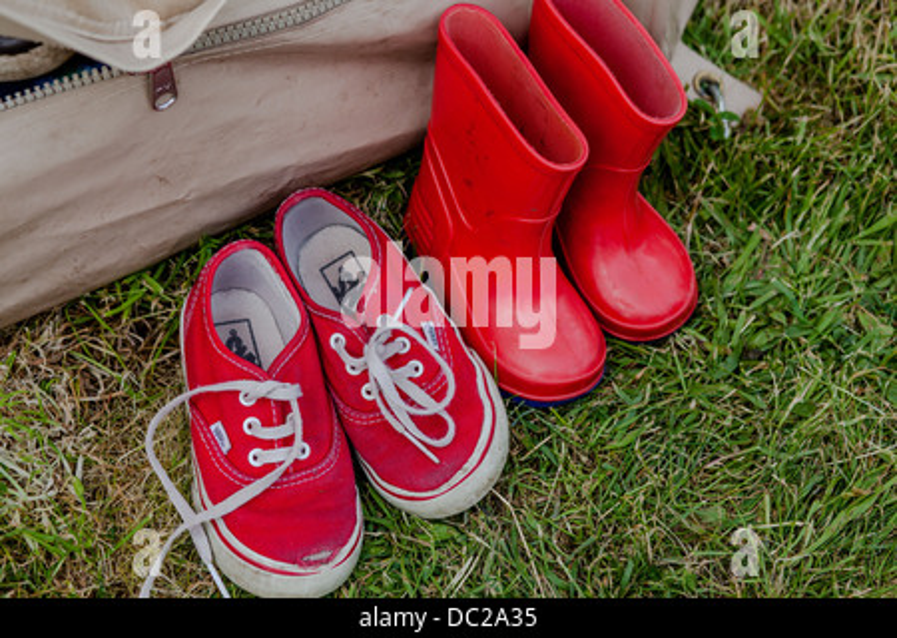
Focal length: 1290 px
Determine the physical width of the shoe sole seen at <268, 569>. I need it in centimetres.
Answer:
6.5 centimetres
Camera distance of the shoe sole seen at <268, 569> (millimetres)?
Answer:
569 millimetres
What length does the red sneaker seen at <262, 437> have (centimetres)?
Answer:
15.8 centimetres
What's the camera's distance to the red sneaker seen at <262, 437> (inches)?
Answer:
22.8 inches
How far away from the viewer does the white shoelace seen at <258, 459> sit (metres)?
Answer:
0.577 metres
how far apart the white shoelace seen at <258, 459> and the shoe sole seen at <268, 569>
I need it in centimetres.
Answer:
4.8 centimetres
